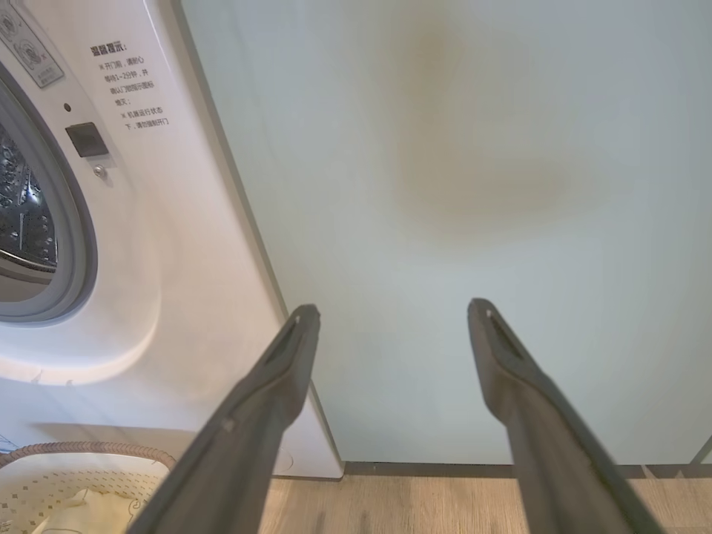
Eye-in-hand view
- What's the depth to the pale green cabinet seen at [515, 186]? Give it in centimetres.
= 21.5
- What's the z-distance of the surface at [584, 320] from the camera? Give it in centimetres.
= 26.9
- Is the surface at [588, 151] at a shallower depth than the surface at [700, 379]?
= Yes.
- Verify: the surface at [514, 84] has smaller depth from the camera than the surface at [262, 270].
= Yes.
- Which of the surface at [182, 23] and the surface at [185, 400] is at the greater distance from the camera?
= surface at [185, 400]
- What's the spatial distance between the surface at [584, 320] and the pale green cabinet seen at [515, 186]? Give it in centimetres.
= 13.4
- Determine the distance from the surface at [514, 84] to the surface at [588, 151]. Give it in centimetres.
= 6.1
